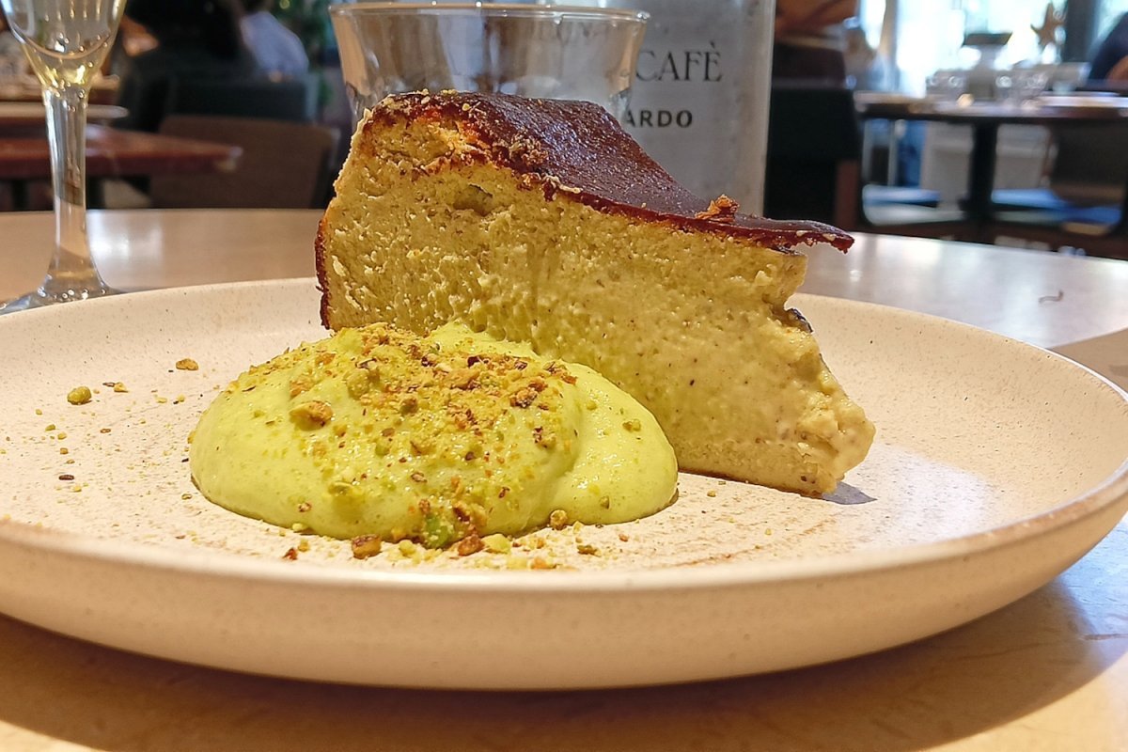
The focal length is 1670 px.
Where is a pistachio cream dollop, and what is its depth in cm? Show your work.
Position in the image: (427, 439)
Opposite edges: (193, 431), (670, 448)
Span in pixels = √((670 − 193)² + (448 − 431)²) = 477 px
True span ≈ 7.8 cm
Distance from the camera = focal length × true span / span in pixels = 1670 × 7.8 / 477 = 27.3 cm
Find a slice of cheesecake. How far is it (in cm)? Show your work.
Position in the image: (592, 273)
Opposite edges: (353, 151), (872, 426)
Span in pixels = √((872 − 353)² + (426 − 151)²) = 587 px
True span ≈ 11.0 cm
Distance from the camera = focal length × true span / span in pixels = 1670 × 11.0 / 587 = 31.3 cm
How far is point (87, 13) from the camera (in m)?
0.372
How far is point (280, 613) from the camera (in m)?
0.203
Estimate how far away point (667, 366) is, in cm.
30.6
